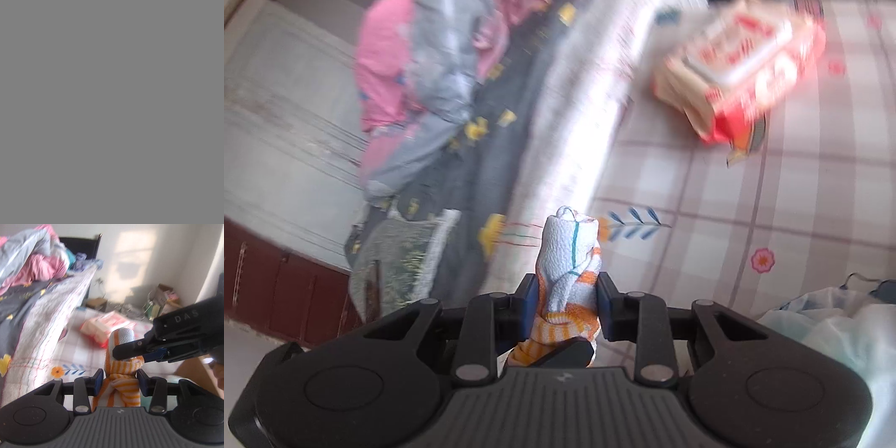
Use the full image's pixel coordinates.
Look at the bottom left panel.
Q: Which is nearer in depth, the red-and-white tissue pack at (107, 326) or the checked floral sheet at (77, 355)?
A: checked floral sheet
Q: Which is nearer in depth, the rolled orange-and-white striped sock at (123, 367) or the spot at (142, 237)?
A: rolled orange-and-white striped sock at (123, 367)
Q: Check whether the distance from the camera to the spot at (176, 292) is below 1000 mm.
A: no
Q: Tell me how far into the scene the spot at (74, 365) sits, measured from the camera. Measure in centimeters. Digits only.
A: 33.1
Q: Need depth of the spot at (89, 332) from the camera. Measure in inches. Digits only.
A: 16.5
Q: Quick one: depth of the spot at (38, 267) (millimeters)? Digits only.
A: 666
